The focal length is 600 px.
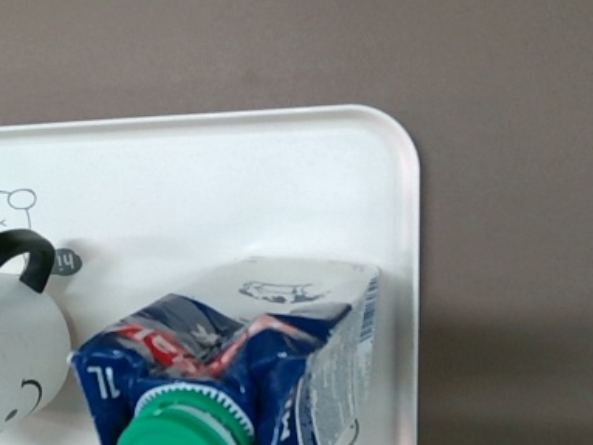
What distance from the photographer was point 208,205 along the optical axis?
1.058 ft

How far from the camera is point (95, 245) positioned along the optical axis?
336 millimetres

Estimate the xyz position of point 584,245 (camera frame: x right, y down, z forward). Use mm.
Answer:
(137, 12, 300)

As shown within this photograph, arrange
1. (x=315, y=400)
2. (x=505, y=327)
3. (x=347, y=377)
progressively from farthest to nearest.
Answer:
(x=505, y=327) → (x=347, y=377) → (x=315, y=400)

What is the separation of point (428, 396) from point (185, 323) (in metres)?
0.192

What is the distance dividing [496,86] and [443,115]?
27 mm

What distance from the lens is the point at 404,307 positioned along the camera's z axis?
1.009ft

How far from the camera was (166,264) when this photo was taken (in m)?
0.328

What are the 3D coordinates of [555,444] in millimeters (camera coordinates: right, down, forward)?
(128, 111, 303)

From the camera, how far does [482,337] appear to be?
30.7 centimetres

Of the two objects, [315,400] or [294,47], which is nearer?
[315,400]

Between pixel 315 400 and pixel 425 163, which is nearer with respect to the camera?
pixel 315 400

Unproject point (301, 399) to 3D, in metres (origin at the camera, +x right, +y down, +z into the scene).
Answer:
(0.001, 0.043, 0.144)

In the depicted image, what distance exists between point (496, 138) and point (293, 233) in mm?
109

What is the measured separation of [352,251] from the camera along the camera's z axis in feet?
1.018

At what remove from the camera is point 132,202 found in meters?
0.331

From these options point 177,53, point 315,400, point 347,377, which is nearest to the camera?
point 315,400

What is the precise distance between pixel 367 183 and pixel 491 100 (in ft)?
0.233

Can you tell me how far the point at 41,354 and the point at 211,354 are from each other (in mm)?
203

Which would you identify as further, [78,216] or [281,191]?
[78,216]

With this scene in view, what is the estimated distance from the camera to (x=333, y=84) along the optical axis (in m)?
0.316

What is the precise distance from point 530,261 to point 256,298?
149 mm

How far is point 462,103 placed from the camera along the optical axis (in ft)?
1.007
